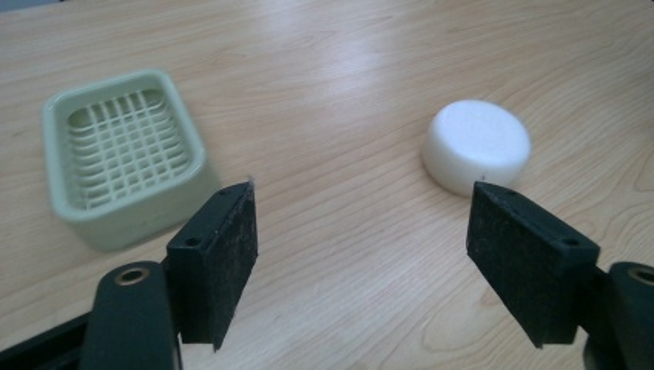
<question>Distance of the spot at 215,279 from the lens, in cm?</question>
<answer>7.1 centimeters</answer>
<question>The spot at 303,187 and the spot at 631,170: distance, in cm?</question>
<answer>24.1 centimeters</answer>
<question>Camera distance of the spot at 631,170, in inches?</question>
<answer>9.6 inches</answer>
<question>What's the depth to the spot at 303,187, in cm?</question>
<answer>22.9 centimeters</answer>
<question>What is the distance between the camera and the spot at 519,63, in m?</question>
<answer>0.321 meters</answer>
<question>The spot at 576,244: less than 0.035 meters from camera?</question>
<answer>no</answer>
